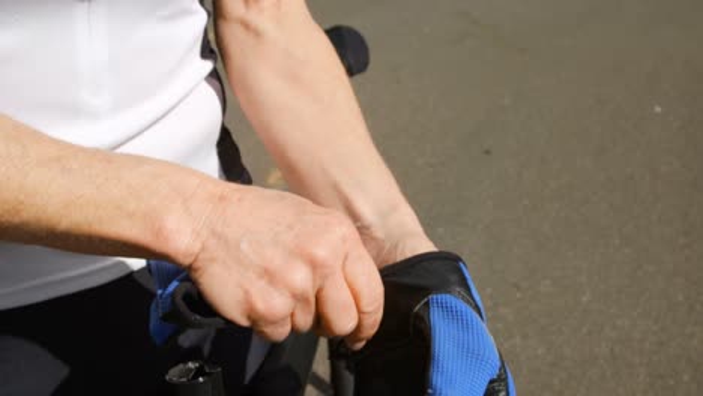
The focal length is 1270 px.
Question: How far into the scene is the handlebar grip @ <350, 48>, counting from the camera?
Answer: That's 854 mm.

